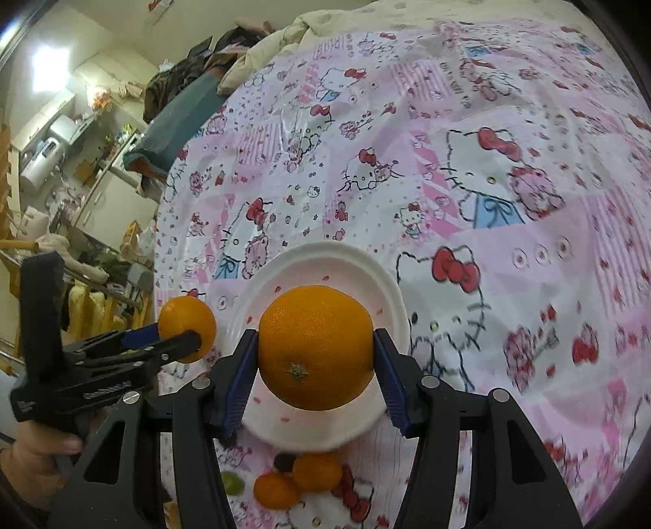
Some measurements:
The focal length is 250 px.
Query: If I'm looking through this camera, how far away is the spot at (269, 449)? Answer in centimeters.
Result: approximately 20.7 cm
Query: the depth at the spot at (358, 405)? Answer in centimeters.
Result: approximately 17.8 cm
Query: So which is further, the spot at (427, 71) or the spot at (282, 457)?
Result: the spot at (427, 71)
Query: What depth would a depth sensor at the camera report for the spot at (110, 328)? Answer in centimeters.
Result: approximately 115.4 cm
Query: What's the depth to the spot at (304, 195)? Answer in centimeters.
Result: approximately 29.9 cm
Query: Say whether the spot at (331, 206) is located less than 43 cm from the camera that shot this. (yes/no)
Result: yes
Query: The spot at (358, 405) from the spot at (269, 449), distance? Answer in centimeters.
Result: approximately 11.4 cm
